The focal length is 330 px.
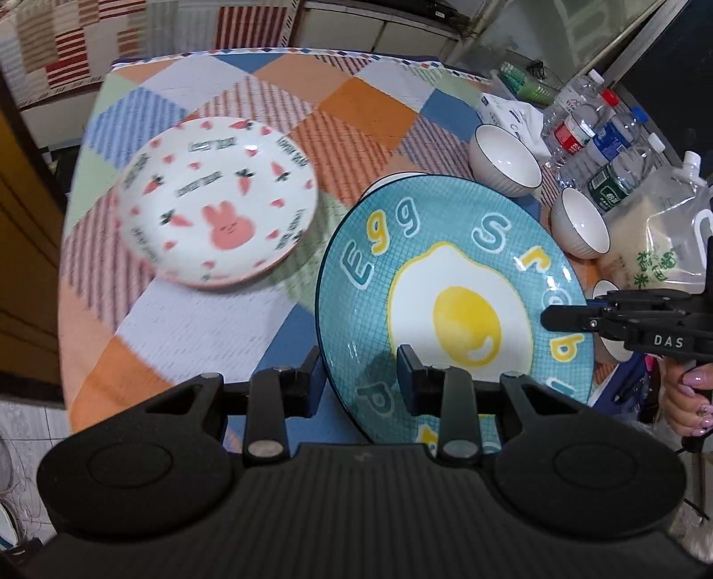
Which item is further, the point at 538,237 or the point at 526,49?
the point at 526,49

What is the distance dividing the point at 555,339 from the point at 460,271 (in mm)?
90

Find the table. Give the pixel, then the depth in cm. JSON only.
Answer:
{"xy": [357, 103], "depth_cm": 44.1}

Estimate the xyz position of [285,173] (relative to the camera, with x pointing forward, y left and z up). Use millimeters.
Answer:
(327, 78, 105)

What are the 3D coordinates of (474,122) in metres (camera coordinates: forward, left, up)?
(0.522, -0.202, 0.272)

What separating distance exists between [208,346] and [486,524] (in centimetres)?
25.7

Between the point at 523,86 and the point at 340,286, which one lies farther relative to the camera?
the point at 523,86

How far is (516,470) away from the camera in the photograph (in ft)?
0.16

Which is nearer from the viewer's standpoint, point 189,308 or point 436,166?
point 189,308

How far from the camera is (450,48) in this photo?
1.26 m

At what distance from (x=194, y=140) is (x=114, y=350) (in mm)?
227

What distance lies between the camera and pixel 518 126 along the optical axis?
1.536 ft

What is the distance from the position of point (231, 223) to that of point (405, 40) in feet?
4.43

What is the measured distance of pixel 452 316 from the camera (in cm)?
18.4

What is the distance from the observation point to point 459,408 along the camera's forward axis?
7.6cm

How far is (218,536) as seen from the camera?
0.04m

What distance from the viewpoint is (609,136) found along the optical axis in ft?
1.31

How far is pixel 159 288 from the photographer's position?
0.25 m
